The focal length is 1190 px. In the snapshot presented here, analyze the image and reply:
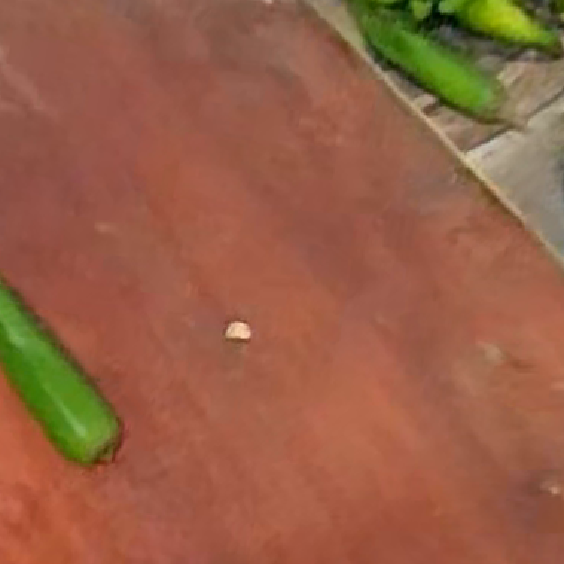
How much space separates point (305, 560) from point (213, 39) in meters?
0.249

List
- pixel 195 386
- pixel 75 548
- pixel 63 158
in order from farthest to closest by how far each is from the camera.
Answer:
pixel 63 158
pixel 195 386
pixel 75 548

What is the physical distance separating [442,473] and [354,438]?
1.27 inches

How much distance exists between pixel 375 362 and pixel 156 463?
0.289 feet

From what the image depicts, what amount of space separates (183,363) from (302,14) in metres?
0.189

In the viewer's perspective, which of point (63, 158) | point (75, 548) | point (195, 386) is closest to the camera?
point (75, 548)

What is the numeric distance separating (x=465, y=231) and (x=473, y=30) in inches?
3.97

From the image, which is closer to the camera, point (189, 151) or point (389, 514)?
point (389, 514)

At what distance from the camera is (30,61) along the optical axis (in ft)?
1.693

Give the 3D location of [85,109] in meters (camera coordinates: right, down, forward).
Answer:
(-0.083, -0.072, 0.503)

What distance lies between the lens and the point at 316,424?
0.421 meters

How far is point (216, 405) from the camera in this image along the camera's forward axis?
1.396ft

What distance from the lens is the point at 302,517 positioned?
39.9 centimetres

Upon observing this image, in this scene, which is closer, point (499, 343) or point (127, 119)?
point (499, 343)

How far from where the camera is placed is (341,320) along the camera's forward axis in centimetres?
44.7

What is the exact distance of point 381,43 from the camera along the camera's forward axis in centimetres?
52.9

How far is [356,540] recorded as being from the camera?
1.284 ft

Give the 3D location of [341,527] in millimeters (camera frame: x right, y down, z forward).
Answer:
(20, 82, 395)

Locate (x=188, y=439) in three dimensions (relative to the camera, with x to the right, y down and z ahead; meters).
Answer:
(-0.033, 0.056, 0.417)

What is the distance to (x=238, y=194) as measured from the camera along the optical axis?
483 millimetres

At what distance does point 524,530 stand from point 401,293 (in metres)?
0.103

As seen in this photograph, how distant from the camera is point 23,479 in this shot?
40.3 cm

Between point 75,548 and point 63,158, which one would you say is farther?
point 63,158
